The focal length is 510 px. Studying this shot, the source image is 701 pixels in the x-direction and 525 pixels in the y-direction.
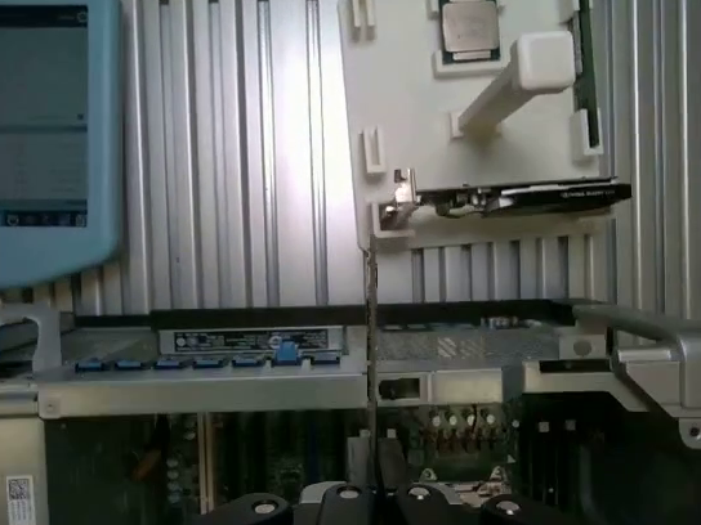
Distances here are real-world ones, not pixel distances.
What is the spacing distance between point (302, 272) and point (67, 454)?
208 mm

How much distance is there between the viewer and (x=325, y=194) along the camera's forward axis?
410 mm

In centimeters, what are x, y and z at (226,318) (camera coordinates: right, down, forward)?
(-9.8, 4.4, 39.5)

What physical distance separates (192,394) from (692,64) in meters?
0.459

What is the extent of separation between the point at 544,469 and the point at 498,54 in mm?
326

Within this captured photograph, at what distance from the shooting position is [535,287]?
419mm

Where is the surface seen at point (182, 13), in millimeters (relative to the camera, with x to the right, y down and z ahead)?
(-136, -201, 402)

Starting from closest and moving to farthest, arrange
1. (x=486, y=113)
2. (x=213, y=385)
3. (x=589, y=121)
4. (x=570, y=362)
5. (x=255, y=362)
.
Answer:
(x=213, y=385) < (x=570, y=362) < (x=255, y=362) < (x=486, y=113) < (x=589, y=121)

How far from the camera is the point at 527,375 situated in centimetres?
26.1

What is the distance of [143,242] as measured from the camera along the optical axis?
0.403 meters

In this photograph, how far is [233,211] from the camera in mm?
406

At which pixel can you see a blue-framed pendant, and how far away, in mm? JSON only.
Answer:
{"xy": [14, 117], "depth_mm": 366}

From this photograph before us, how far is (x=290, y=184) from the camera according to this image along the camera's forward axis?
1.340ft

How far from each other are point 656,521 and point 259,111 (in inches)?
15.41

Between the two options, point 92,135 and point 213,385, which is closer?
point 213,385

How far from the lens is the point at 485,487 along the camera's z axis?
399 mm

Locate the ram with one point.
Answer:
(371, 336)

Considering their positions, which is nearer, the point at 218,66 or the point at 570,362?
the point at 570,362

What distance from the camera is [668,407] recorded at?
0.826 feet
